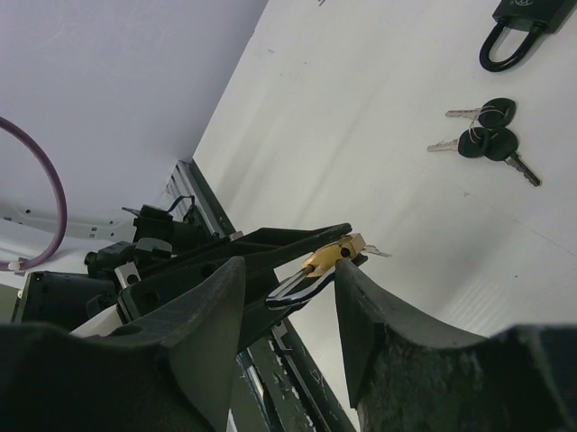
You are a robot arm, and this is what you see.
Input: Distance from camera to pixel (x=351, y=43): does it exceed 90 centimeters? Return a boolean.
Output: False
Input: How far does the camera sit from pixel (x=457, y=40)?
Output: 35.2 centimeters.
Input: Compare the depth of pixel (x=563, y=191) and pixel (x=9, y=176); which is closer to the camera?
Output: Pixel (x=563, y=191).
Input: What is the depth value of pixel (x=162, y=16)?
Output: 71.6 centimeters.
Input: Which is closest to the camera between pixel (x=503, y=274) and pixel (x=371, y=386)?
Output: Pixel (x=371, y=386).
